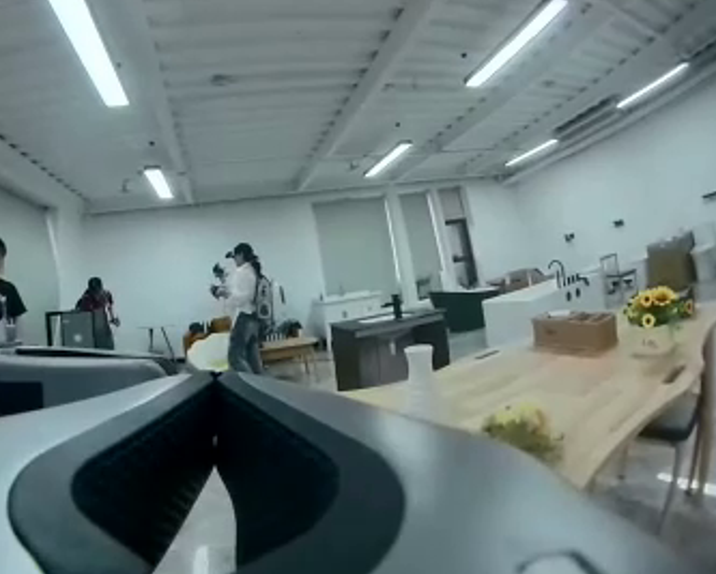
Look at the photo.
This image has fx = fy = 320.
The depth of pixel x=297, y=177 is 4.7 metres.
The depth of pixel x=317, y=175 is 4.8 metres.
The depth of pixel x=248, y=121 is 3.0 metres.
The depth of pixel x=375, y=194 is 5.4 metres.
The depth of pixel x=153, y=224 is 4.1 metres.
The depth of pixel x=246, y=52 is 2.0 metres.
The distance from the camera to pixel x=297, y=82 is 2.6 metres.
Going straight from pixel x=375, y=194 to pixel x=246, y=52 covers 3.6 metres.
